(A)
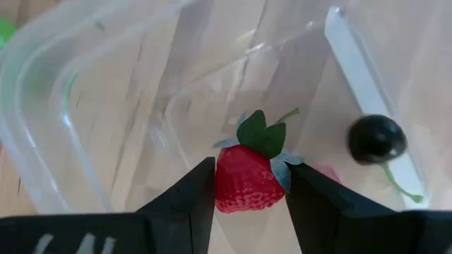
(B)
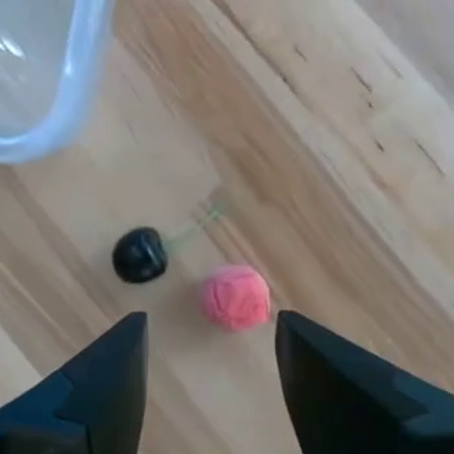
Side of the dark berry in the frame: left.
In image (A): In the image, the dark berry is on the right.
